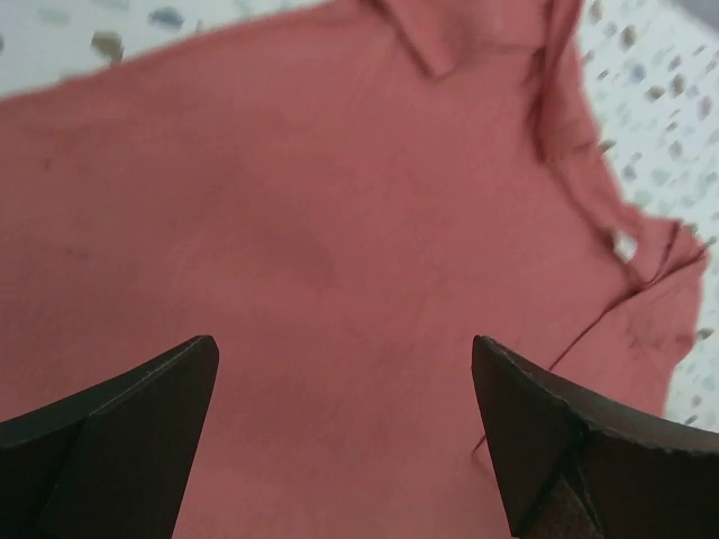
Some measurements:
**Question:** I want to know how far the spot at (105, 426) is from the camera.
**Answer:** 0.083 meters.

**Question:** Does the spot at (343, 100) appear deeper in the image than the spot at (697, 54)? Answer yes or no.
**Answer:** No.

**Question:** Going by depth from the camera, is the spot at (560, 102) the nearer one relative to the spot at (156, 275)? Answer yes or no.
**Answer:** No.

